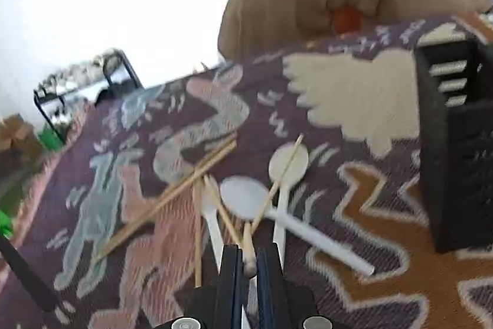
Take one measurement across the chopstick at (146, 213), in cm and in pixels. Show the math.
Actual span ~ 20.2 cm
Endpoints: (93, 259), (236, 139)
Span in the image = sqrt((236 - 93)**2 + (259 - 139)**2) = 187 px
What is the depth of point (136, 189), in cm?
40.5
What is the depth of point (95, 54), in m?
1.96
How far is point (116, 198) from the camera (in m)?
0.40
